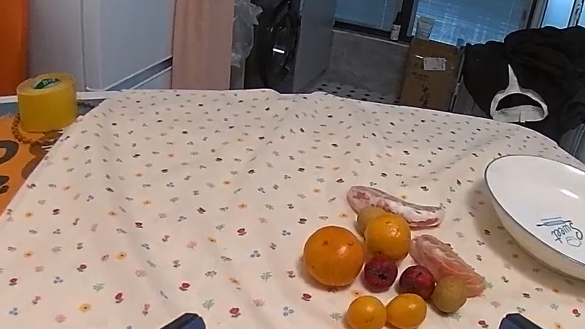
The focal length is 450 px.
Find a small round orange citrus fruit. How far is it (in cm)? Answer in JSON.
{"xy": [333, 256], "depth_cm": 30.3}
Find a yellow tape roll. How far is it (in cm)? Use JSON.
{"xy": [46, 98], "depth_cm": 41.7}
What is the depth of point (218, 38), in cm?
126.6
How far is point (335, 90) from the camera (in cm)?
274.7
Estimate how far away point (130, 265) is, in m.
0.284
